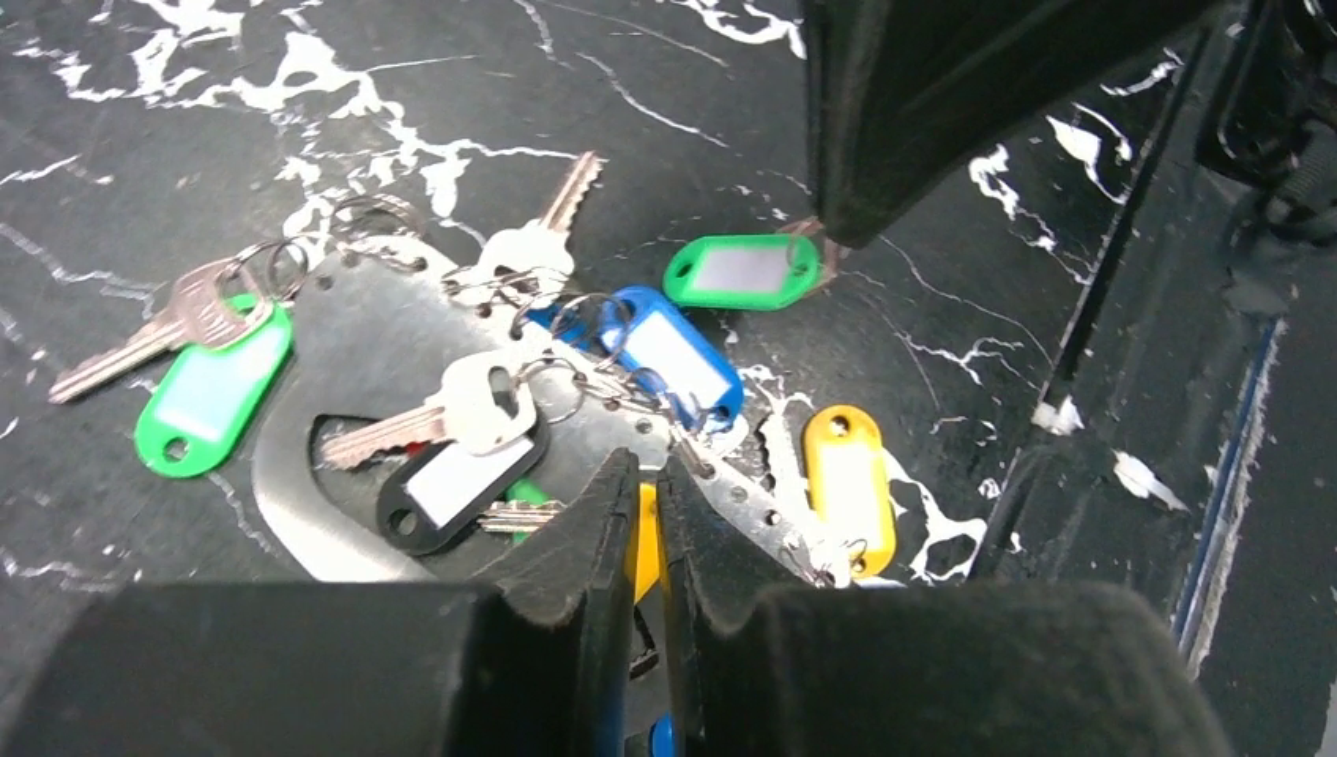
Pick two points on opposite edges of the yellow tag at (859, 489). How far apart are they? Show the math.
Real span ~ 2.3 cm
Opposite edges: (810, 497), (887, 485)
Span in pixels = sqrt((887 - 810)**2 + (497 - 485)**2) = 78 px
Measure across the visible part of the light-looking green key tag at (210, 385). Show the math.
Real span ~ 2.3 cm
Opposite edges: (173, 361), (252, 411)
Span in pixels = sqrt((252 - 173)**2 + (411 - 361)**2) = 93 px
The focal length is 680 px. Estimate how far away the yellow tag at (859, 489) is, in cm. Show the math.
Depth = focal length * real span / span in pixels = 680 * 2.3 / 78 = 20.1 cm
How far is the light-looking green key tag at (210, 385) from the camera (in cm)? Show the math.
Depth = focal length * real span / span in pixels = 680 * 2.3 / 93 = 16.8 cm
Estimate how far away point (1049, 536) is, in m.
0.212
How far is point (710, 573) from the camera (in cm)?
8.1
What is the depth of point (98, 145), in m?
0.176
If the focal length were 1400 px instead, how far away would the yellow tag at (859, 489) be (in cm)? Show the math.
Depth = focal length * real span / span in pixels = 1400 * 2.3 / 78 = 41.3 cm
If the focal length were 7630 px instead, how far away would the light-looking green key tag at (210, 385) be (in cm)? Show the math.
Depth = focal length * real span / span in pixels = 7630 * 2.3 / 93 = 188.7 cm
